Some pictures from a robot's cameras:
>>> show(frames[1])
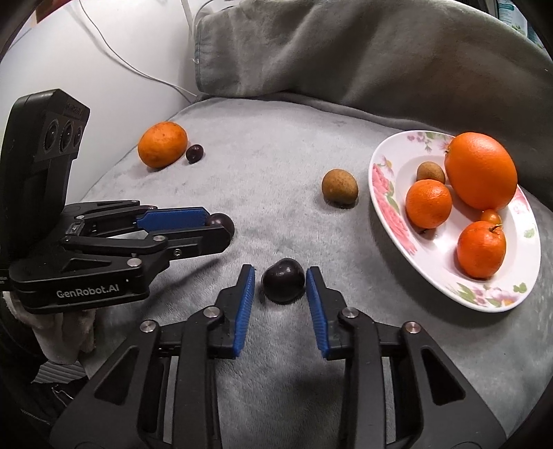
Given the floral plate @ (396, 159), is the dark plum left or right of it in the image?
left

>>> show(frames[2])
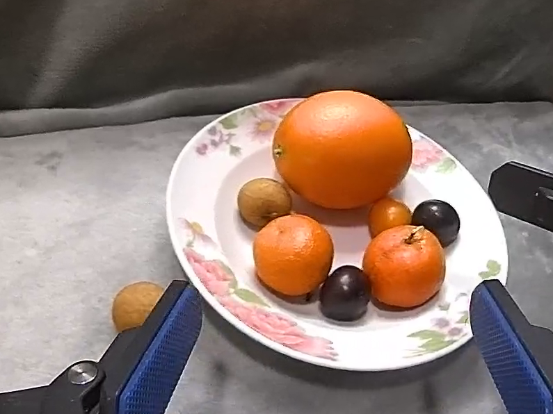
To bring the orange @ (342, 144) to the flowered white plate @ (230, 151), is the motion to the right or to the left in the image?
left

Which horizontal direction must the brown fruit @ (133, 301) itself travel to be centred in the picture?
right

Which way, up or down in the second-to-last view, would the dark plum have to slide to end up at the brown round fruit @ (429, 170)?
up

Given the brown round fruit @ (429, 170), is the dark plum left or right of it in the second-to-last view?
left

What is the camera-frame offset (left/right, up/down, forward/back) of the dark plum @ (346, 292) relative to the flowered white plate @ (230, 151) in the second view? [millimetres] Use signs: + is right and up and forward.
(64, -66, -51)

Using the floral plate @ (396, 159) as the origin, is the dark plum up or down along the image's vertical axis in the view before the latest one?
down

